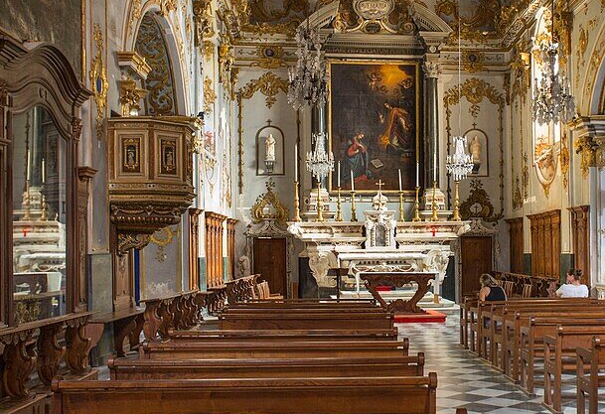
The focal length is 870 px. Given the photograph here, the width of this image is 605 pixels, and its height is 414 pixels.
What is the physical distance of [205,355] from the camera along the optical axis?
22.4ft

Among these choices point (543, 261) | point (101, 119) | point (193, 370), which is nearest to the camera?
point (193, 370)

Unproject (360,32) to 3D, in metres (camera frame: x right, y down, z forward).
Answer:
(1.68, -5.14, 25.42)

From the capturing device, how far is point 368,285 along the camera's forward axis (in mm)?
18764

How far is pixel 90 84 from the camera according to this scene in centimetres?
1096

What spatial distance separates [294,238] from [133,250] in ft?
37.9

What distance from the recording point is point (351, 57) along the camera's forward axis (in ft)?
83.4

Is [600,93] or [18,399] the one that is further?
[600,93]

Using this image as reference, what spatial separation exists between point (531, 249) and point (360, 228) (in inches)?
186

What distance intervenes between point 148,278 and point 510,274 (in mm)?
11276

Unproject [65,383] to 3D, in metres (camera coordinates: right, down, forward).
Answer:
(-1.28, 0.95, 4.97)

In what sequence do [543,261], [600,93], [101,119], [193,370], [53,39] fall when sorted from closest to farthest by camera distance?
[193,370]
[53,39]
[101,119]
[600,93]
[543,261]

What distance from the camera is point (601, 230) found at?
17.9 m

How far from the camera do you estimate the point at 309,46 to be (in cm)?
1475

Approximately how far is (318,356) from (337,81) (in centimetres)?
1925

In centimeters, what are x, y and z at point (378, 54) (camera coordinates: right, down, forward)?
(226, -454, 2564)

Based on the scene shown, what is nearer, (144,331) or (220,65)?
(144,331)

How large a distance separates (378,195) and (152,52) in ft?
31.2

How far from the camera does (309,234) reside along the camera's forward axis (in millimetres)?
24089

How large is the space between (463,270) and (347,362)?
66.5 feet

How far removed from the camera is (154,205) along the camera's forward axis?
11943mm

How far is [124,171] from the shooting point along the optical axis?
38.8ft

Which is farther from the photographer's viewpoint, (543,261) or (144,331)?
(543,261)
